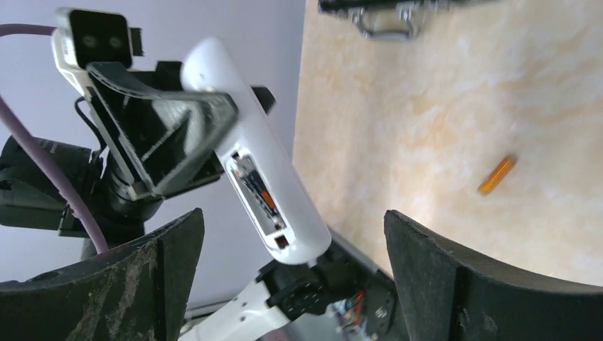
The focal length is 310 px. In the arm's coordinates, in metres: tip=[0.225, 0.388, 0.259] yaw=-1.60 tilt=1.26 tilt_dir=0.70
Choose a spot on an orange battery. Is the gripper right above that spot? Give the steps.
Orange battery: pixel (505, 166)
Where the gripper would land: (557, 188)
Offset right in the image: about -0.039 m
Offset up in the image: about 0.017 m
Image right, in the arm's axes = (cos(yaw), sin(yaw)) = (cos(-1.60), sin(-1.60)) = (-0.029, -1.000)
Image up, in the arm's axes = (-sin(yaw), cos(yaw)) = (1.000, -0.029)
Move = offset right * image right + offset up * image up = -0.039 * (-0.029, -1.000) + 0.017 * (1.000, -0.029) = (0.018, 0.039) m
Target = tip + move = (0.225, 0.388) + (0.018, 0.039) = (0.243, 0.427) m
Length of the move = sqrt(0.018^2 + 0.039^2) = 0.043 m
Lined up (within 0.02 m)? 0.043 >= 0.02, so no
